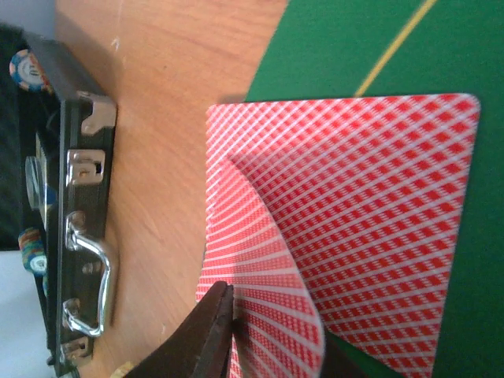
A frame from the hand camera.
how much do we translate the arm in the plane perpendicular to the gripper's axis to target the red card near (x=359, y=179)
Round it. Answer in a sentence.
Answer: For a straight-on approach to the red card near (x=359, y=179), shift the end effector 0.02 m right and 0.04 m up.
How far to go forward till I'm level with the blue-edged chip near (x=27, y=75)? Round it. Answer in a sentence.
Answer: Along where the gripper points, the separation between its tips and the blue-edged chip near (x=27, y=75) is 0.25 m.
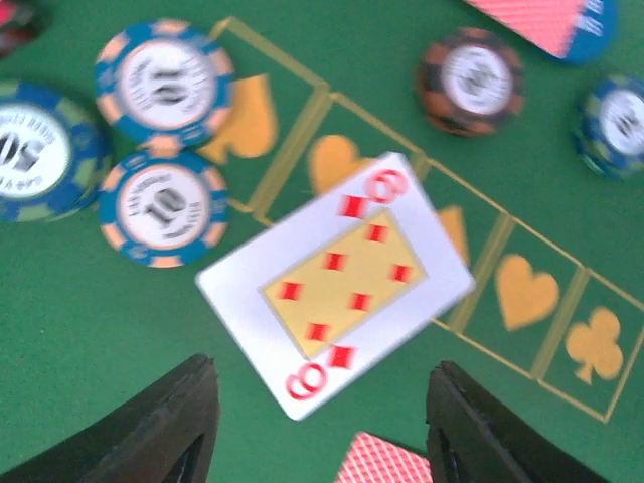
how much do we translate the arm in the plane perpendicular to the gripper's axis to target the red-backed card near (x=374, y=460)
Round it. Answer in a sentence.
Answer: For a straight-on approach to the red-backed card near (x=374, y=460), shift the end effector 0.02 m right and 0.07 m down.
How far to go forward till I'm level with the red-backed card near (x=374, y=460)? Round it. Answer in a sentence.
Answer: Along where the gripper points, the separation between its tips and the red-backed card near (x=374, y=460) is 0.03 m.
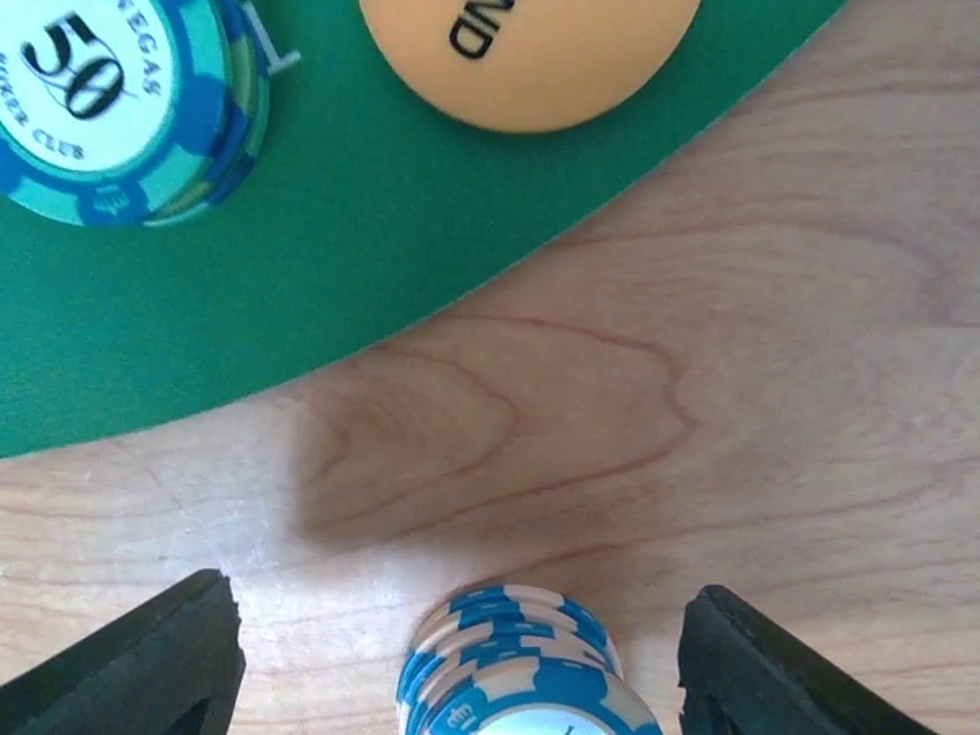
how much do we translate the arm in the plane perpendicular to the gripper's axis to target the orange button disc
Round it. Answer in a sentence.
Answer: For a straight-on approach to the orange button disc, shift the end effector 0.01 m right and 0.07 m up.
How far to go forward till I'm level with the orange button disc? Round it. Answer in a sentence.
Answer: Along where the gripper points, the separation between its tips and the orange button disc is 0.03 m.
